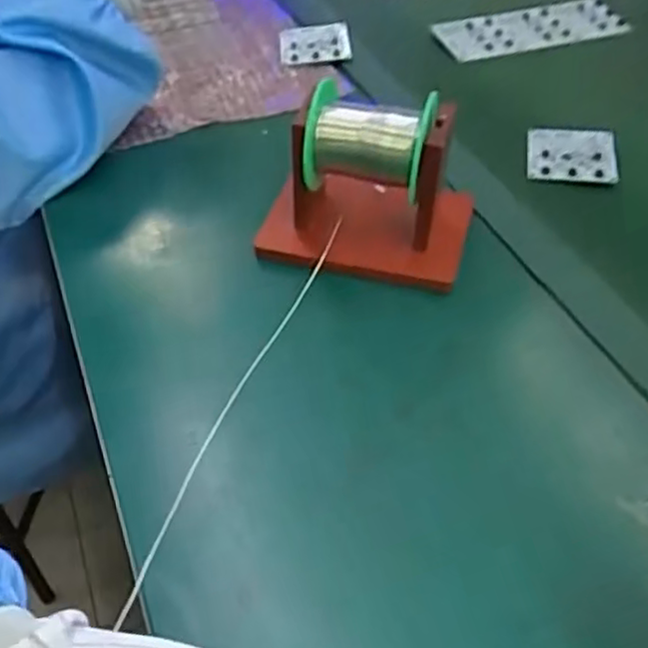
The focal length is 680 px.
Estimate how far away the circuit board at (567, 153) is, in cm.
55.8
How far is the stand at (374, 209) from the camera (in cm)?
45.2
